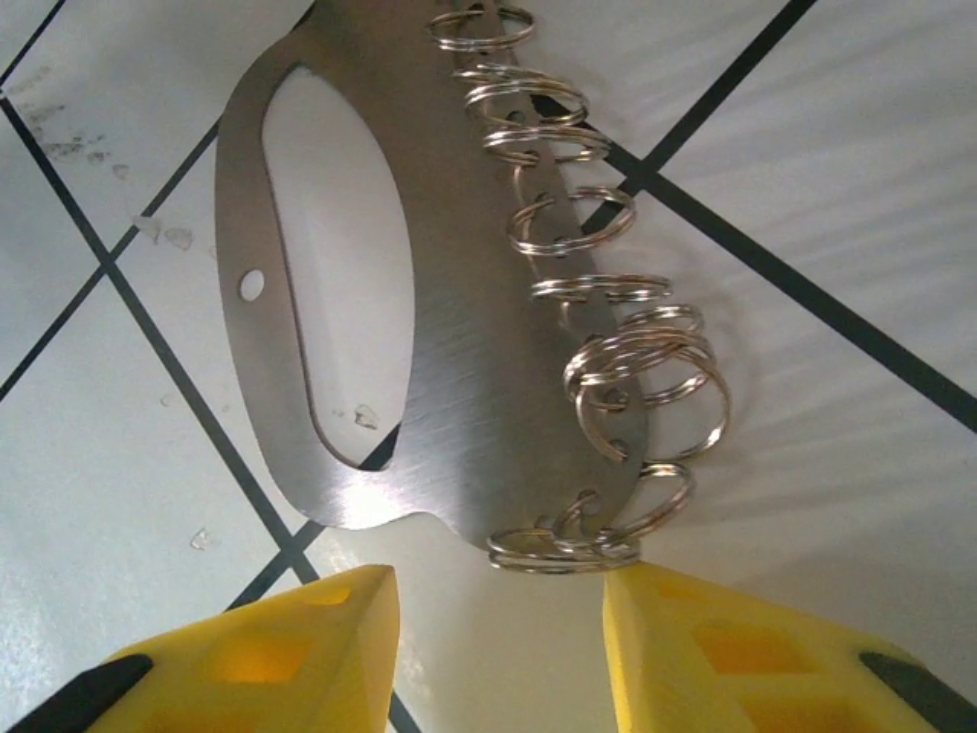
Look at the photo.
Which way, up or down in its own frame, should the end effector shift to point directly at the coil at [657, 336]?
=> In the gripper's frame, pointing straight at the coil at [657, 336] requires the gripper to move up.
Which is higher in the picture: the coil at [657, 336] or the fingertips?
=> In the picture, the coil at [657, 336] appears higher than the fingertips.
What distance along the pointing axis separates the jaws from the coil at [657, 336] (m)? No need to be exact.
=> The fingertips would draw level with the coil at [657, 336] after a forward move of 0.03 m.
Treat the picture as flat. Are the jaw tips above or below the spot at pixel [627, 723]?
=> The jaw tips appear above the spot at pixel [627, 723] in the picture.
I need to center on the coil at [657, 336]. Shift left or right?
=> To reach the coil at [657, 336], the hand has to go right.
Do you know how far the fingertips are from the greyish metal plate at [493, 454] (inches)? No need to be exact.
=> The distance from the fingertips to the greyish metal plate at [493, 454] is 1 in.
